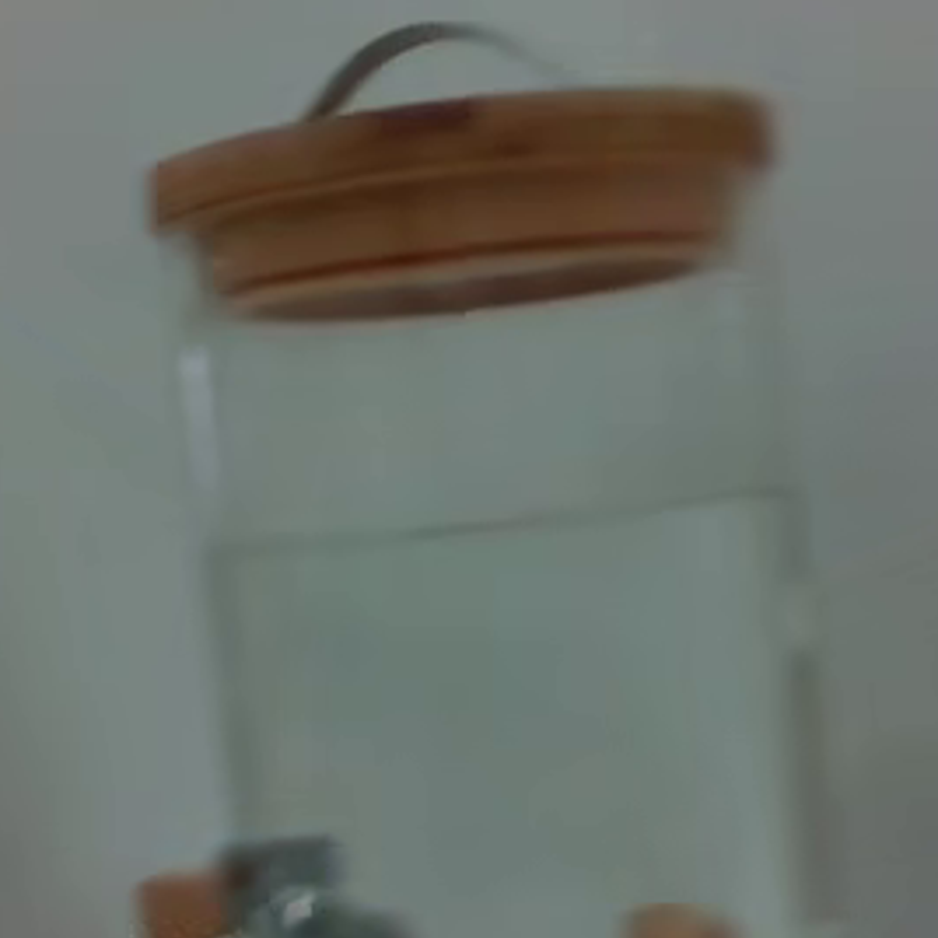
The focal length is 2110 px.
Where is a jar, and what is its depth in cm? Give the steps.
Pixel: (498, 460)
Edges: (209, 578), (802, 526)
Size in pixels = sqrt((802 - 209)^2 + (578 - 526)^2) = 595 px
Actual size ≈ 14.5 cm
Distance from the camera = focal length * actual size / size in pixels = 2110 * 14.5 / 595 = 51.4 cm
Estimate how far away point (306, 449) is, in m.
0.49
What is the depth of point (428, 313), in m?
0.48
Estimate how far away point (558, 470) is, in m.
0.48
